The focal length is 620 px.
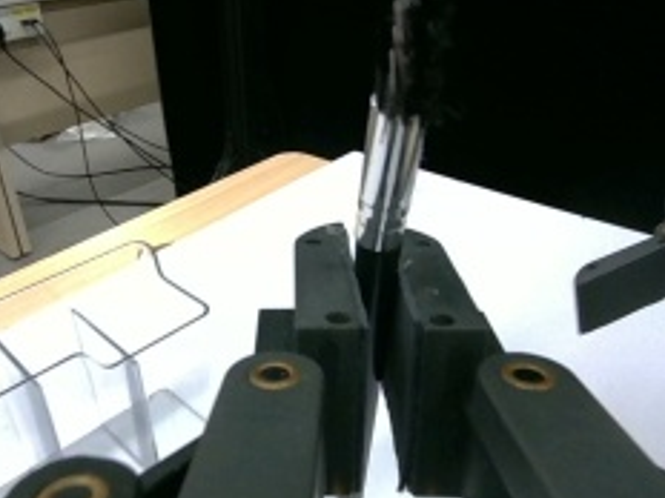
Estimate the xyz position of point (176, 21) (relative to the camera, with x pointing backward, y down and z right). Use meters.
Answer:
(-1.400, -0.522, -0.358)

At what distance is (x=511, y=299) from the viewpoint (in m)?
0.444

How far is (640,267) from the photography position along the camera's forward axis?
0.223 metres

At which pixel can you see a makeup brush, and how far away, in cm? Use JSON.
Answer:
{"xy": [382, 178], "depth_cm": 8.5}

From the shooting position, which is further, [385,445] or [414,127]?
[385,445]

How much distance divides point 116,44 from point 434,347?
184.3 centimetres

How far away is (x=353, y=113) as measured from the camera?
137.2 cm

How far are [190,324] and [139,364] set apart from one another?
1.14 inches

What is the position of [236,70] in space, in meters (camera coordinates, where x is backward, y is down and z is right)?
(-1.402, -0.408, -0.219)

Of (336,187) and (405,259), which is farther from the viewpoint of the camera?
(336,187)

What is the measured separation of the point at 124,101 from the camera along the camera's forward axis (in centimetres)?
180.1

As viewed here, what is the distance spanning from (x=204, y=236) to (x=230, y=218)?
3.4 centimetres

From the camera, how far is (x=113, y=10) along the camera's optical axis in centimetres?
166.5

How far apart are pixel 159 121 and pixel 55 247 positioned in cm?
77.1

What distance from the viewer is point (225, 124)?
5.022 ft

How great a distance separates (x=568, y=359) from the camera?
388 mm

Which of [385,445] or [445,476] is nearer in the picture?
[445,476]

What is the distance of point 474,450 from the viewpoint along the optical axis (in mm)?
81
